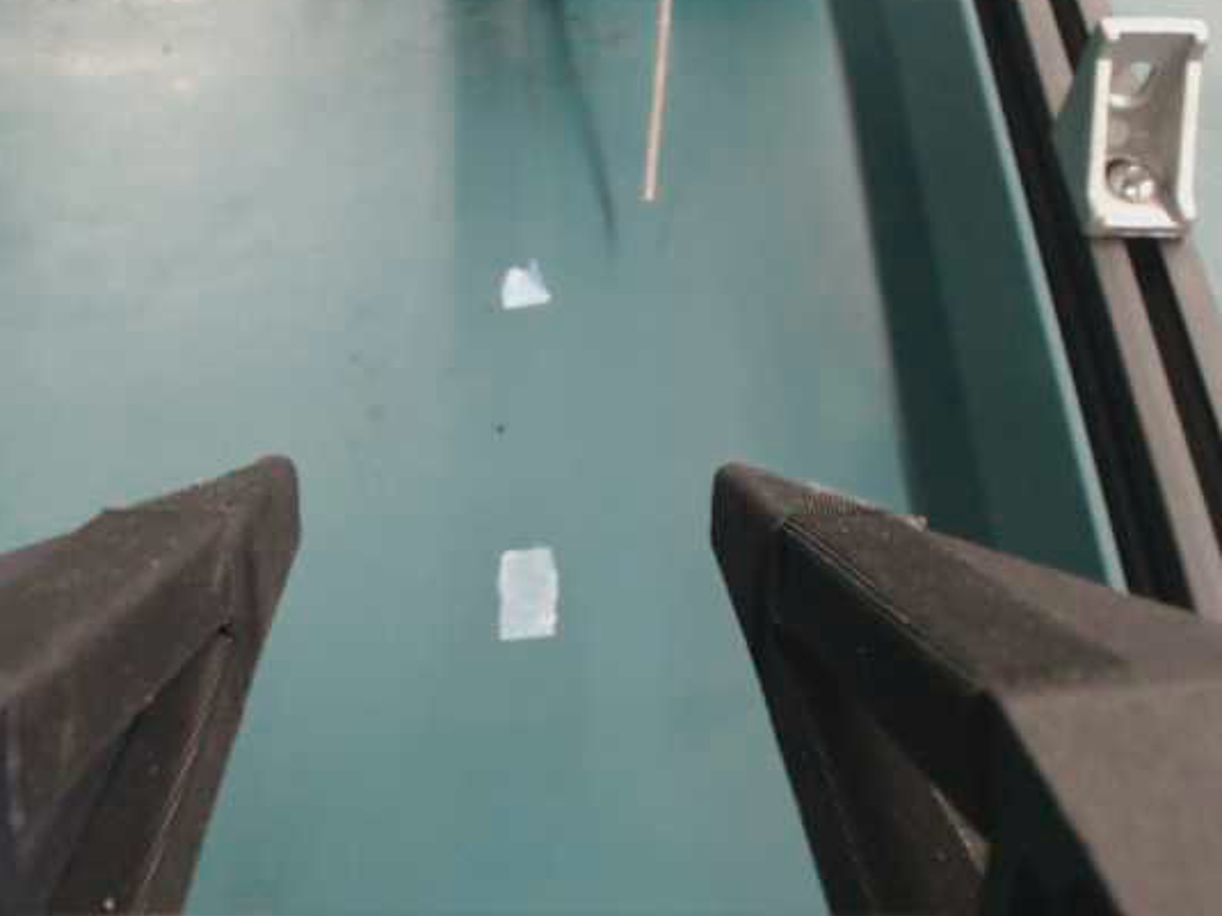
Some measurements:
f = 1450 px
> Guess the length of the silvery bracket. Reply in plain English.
I'd say 3.8 centimeters.
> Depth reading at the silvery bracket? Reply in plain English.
The depth is 26.7 centimeters.
